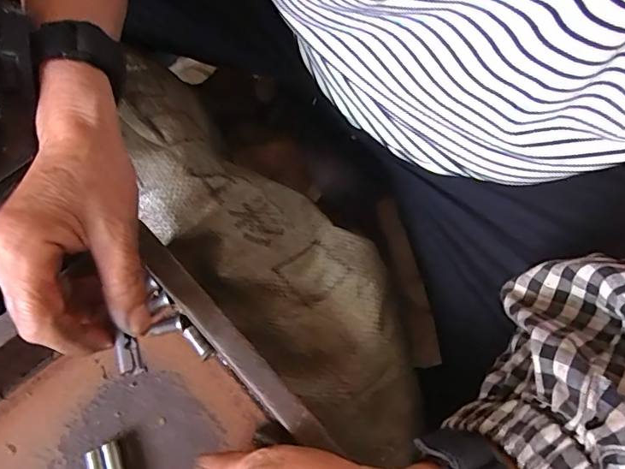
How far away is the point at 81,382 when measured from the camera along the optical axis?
315 millimetres

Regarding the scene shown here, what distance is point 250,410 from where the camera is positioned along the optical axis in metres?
0.32

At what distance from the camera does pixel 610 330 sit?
26.2 cm

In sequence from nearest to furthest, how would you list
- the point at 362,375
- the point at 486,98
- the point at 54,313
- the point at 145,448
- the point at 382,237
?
the point at 54,313 → the point at 486,98 → the point at 145,448 → the point at 362,375 → the point at 382,237

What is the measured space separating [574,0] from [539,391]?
0.582ft

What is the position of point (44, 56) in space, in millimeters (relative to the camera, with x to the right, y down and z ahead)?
(-146, -98, 254)

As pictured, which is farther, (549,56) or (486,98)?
(486,98)

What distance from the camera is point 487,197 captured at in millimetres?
377

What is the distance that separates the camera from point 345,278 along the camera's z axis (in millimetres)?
358

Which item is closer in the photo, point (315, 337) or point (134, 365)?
point (134, 365)

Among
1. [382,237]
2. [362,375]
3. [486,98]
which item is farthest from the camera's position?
[382,237]

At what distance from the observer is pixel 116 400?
0.31 metres

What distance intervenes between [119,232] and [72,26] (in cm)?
12.3

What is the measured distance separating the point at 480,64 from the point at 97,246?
21.9cm

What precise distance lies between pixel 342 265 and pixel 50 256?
0.671 ft

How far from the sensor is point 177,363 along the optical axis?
327 millimetres

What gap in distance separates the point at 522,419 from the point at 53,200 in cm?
24.1

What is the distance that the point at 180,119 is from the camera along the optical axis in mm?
404

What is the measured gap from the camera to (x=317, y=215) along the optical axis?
0.39 meters

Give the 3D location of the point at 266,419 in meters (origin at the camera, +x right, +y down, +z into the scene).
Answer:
(-0.031, 0.124, 0.319)

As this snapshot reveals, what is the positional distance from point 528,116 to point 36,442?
13.97 inches

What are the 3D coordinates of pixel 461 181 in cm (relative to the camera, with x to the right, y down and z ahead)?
(11.7, -4.1, 38.6)
